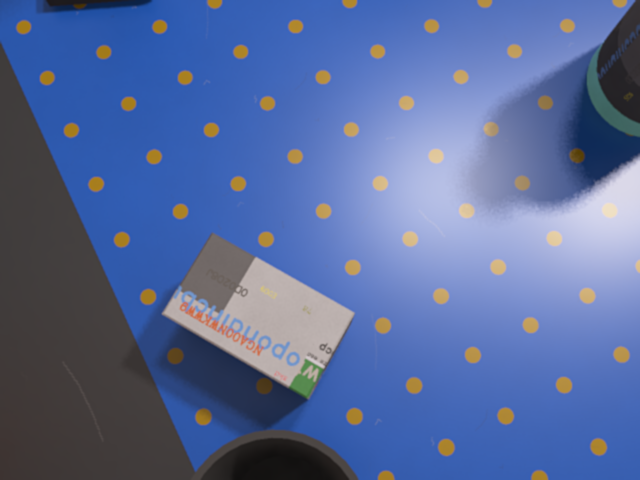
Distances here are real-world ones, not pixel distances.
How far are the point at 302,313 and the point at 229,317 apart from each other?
31 millimetres

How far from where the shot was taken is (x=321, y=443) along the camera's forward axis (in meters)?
0.297

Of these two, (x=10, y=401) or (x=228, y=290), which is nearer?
(x=228, y=290)

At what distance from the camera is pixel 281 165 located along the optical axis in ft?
1.308

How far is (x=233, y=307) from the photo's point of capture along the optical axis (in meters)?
0.328

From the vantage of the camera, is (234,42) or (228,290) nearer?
(228,290)

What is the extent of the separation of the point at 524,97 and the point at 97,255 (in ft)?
0.762

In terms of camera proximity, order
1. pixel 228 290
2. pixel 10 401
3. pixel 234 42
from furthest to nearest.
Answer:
pixel 234 42
pixel 10 401
pixel 228 290

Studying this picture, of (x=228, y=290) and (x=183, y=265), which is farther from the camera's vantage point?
(x=183, y=265)

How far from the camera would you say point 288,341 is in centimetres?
32.6

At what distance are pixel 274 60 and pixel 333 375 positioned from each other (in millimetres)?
166

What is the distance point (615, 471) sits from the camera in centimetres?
36.8

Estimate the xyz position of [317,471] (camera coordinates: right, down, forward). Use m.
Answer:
(-0.001, 0.108, 0.364)

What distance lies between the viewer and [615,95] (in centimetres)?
38.1

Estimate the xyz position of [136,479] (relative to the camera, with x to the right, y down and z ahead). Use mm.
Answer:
(-86, 112, 367)

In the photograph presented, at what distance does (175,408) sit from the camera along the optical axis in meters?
0.374

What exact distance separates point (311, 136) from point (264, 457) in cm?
16.0

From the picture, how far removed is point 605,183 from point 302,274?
0.160 metres

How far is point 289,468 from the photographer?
0.364m

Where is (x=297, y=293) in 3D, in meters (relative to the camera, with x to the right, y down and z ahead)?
(-0.009, 0.023, 0.330)

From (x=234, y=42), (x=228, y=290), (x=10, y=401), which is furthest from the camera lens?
(x=234, y=42)

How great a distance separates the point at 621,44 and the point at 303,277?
0.607 ft

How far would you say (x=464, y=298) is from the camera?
1.261ft
